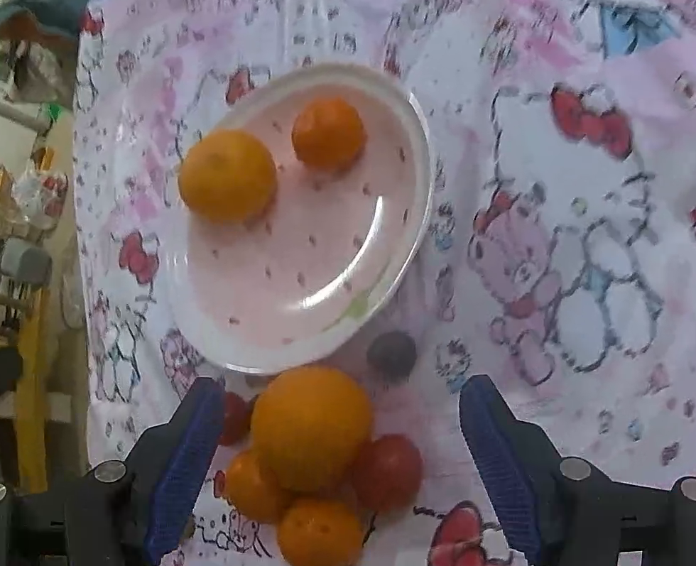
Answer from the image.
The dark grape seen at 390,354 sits 0.214 meters from the camera.
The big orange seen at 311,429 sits 0.184 meters from the camera.
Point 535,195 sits 0.180 meters from the camera.
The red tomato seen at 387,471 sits 0.184 meters from the camera.
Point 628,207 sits 0.170 meters from the camera.
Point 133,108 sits 0.376 meters from the camera.
